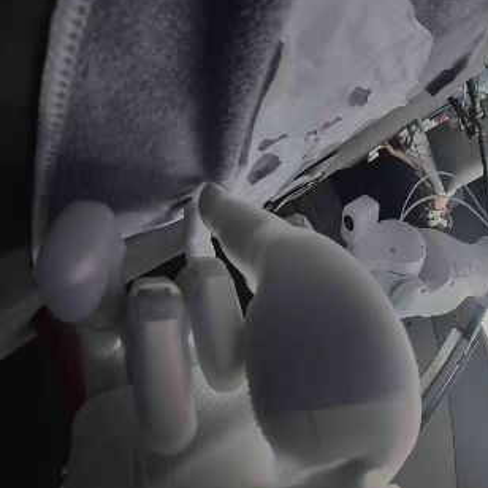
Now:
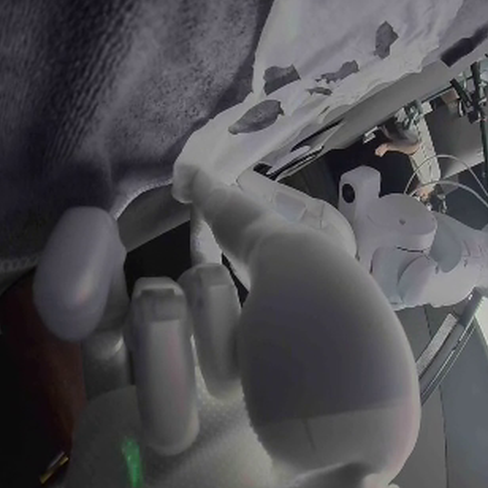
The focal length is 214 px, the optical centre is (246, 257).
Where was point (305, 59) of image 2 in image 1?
[291, 127]
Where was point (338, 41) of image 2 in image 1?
[317, 110]
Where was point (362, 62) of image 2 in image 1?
[343, 114]
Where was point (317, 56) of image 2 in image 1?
[301, 123]
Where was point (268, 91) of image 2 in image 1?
[264, 148]
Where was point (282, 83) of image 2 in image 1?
[275, 141]
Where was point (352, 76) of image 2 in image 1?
[337, 124]
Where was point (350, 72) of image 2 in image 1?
[334, 121]
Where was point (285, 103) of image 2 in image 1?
[281, 155]
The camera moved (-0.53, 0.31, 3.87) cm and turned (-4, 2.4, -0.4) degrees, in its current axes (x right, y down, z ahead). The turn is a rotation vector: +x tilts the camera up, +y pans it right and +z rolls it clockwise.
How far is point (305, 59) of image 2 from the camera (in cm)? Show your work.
In image 1: (291, 127)
Lens distortion: too large to triangulate
Estimated depth ≈ 9.1 cm
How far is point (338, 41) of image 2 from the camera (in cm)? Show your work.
In image 1: (317, 110)
Lens distortion: too large to triangulate
Estimated depth ≈ 8.5 cm
